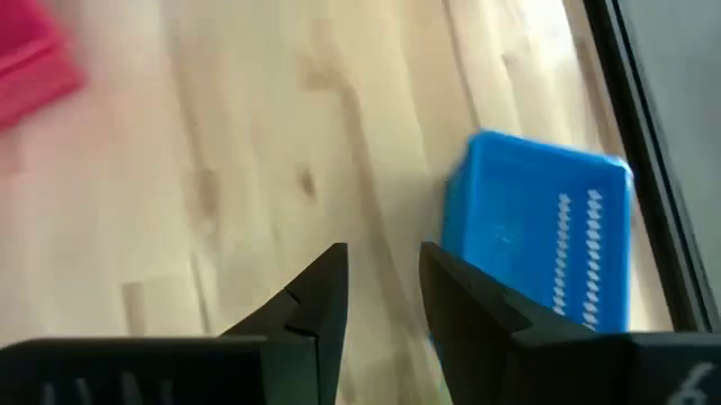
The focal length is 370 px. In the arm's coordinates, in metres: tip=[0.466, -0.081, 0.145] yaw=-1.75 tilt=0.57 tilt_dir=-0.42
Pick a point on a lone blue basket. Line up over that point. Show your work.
Lone blue basket: at (541, 241)
Spot straight below the gripper: (337, 270)
Gap right in the picture ≈ 0.153 m
Gap up in the picture ≈ 0.023 m
Picture right, in the arm's axes = (cos(yaw), sin(yaw)) = (cos(-1.75), sin(-1.75)) = (-0.178, -0.984)
Picture up, in the arm's axes = (-sin(yaw), cos(yaw)) = (0.984, -0.178)
Move = gap right × picture right + gap up × picture up = 0.153 × (-0.178, -0.984) + 0.023 × (0.984, -0.178) = (-0.005, -0.155) m
Target = tip + move = (0.466, -0.081) + (-0.005, -0.155) = (0.461, -0.236) m
Distance to move = √((-0.005)² + (-0.155)²) = 0.155 m
Lined up before the move (within 0.02 m)? 0.155 ≥ 0.02, so no
